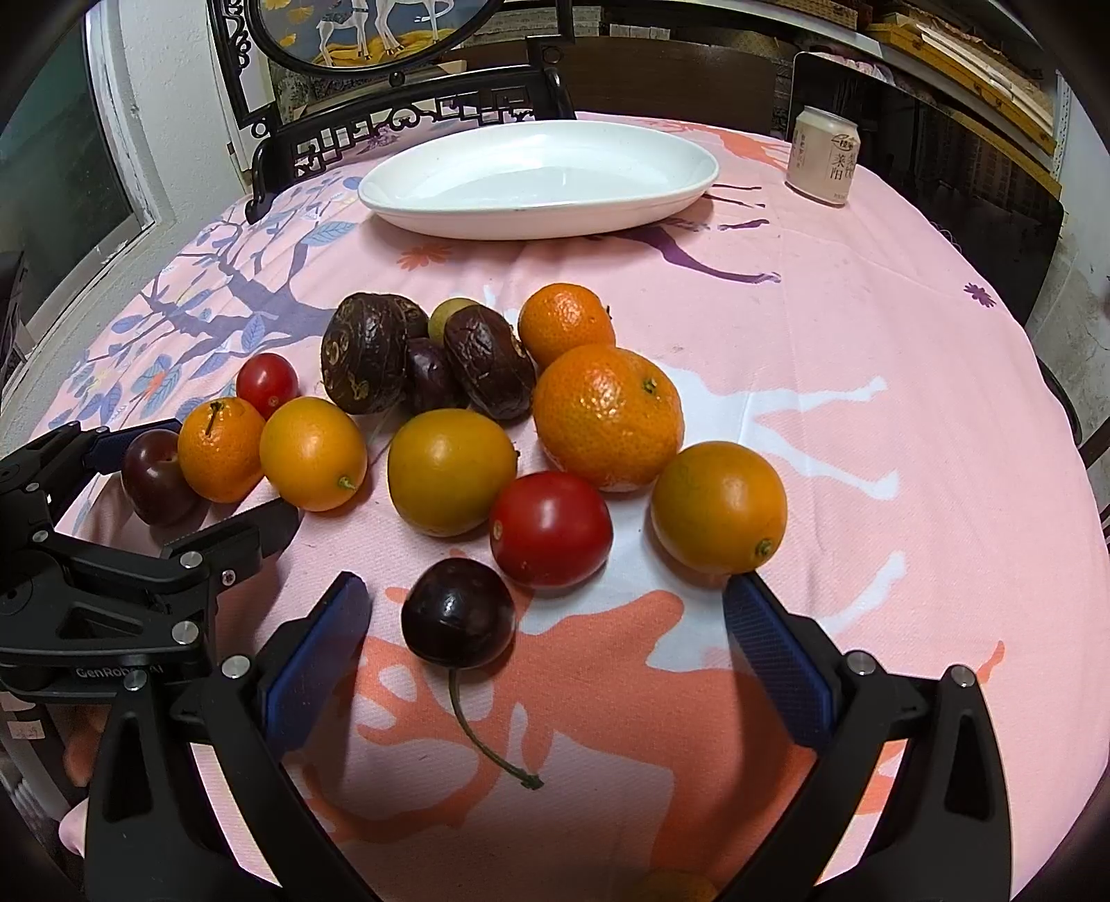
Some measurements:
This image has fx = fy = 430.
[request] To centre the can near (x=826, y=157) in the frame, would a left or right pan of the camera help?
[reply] Right.
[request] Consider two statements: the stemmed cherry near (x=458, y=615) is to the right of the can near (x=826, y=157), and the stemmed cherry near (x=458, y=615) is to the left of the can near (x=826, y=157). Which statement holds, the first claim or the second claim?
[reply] The second claim.
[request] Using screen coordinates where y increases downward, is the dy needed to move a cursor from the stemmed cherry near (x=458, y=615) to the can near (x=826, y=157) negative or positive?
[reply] Negative.
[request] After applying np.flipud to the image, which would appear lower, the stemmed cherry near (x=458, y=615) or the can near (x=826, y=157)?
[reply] The can.
